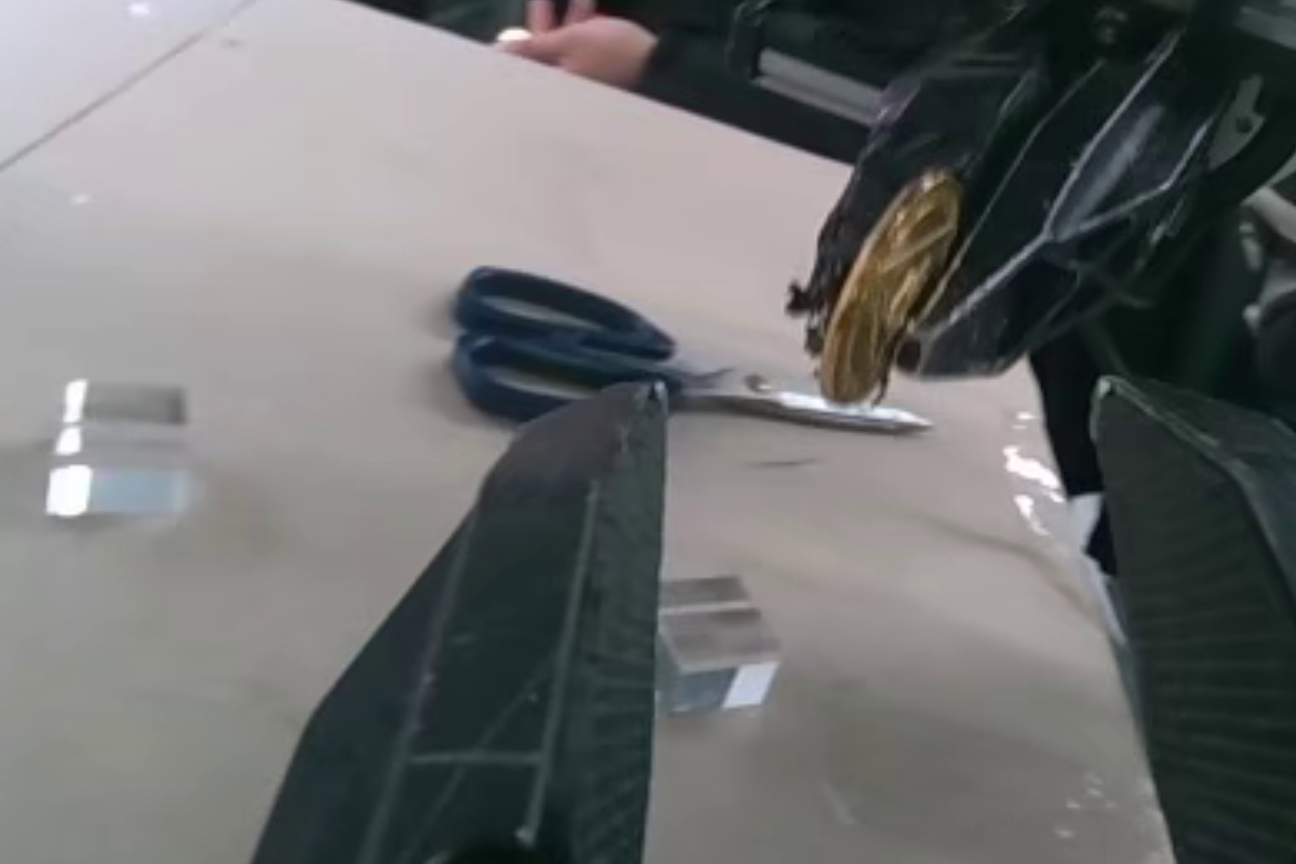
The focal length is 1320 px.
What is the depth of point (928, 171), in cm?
15.4
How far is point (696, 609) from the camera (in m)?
0.330
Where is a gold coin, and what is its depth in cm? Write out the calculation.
Position in the image: (905, 254)
Opposite edges: (831, 400), (944, 174)
Size in the image = sqrt((944 - 831)^2 + (400 - 174)^2) = 253 px
Actual size ≈ 2.8 cm
Depth = focal length * actual size / size in the image = 1320 * 2.8 / 253 = 14.6 cm
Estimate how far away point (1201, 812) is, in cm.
7.6
